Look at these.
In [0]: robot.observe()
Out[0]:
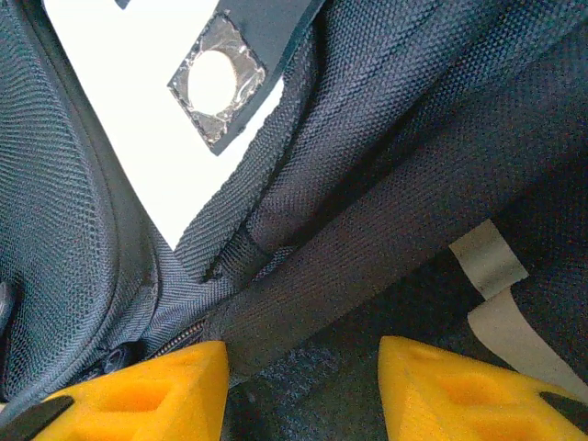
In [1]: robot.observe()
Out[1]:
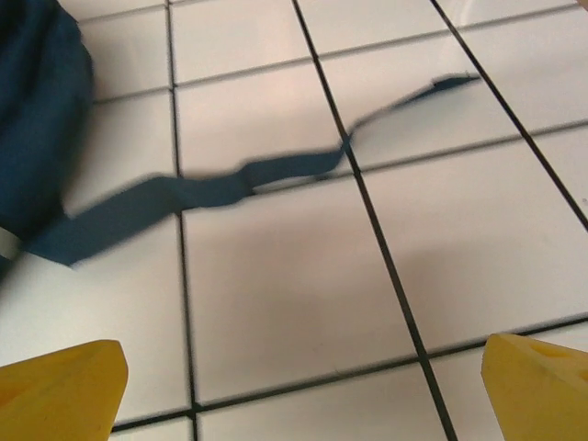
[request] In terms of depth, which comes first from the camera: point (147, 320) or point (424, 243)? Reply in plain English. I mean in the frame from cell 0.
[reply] Of point (424, 243) and point (147, 320), the one nearer the lens is point (424, 243).
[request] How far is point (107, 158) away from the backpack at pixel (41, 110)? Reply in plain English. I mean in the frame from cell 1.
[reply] The direct distance between point (107, 158) and the backpack at pixel (41, 110) works out to 4.4 cm.
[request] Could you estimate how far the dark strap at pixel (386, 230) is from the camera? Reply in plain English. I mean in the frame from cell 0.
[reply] The dark strap at pixel (386, 230) lies at roughly 7.0 cm from the camera.
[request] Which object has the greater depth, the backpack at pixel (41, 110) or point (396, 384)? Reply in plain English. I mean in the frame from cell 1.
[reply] Between point (396, 384) and the backpack at pixel (41, 110), the one that lies farther from the camera is the backpack at pixel (41, 110).
